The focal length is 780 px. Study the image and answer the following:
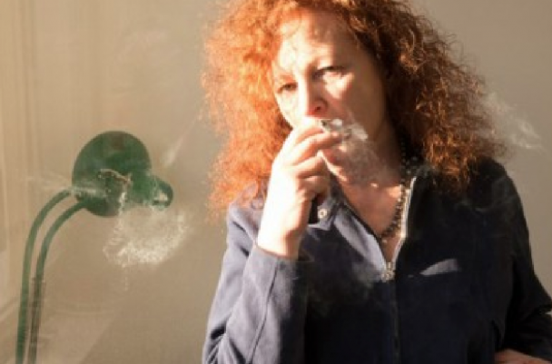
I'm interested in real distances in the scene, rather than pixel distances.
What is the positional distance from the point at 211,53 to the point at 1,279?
547mm

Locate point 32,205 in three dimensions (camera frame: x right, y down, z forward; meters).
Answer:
(-0.40, 0.04, 1.27)

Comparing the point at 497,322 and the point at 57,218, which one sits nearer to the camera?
the point at 497,322

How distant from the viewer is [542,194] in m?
1.54

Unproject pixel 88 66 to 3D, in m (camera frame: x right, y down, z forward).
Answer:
(-0.30, -0.19, 1.25)

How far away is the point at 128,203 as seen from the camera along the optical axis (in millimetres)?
1258

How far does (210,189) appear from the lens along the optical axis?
126 cm

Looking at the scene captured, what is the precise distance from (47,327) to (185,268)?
0.82 feet

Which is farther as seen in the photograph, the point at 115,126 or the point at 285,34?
the point at 115,126

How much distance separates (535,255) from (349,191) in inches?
32.9

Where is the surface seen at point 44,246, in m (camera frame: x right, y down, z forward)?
(-0.39, 0.11, 1.28)

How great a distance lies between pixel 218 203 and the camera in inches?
40.2

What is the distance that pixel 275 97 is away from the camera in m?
0.88

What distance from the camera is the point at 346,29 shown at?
0.83 metres

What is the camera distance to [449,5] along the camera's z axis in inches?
58.2

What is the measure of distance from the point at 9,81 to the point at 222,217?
416mm

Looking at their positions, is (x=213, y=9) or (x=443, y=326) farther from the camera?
(x=213, y=9)

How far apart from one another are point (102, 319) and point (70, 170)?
0.82 feet

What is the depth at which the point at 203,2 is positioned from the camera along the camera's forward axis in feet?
4.06

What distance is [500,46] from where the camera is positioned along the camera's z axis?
4.88 feet

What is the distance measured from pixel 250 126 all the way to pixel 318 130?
0.15 m
